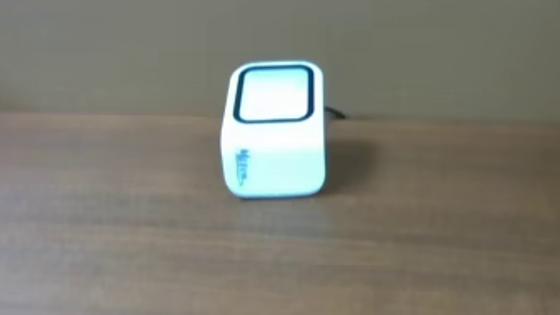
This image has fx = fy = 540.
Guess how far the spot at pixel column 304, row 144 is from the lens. In camera coordinates, the spot at pixel column 304, row 144 has a depth of 47.2 cm.
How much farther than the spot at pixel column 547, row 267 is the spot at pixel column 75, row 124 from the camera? The depth offset of the spot at pixel column 75, row 124 relative to the spot at pixel column 547, row 267 is 33.0 cm.
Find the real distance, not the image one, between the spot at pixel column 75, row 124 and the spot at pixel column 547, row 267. The 3D distance between the spot at pixel column 75, row 124 and the spot at pixel column 547, row 267 comes to 55.7 cm.
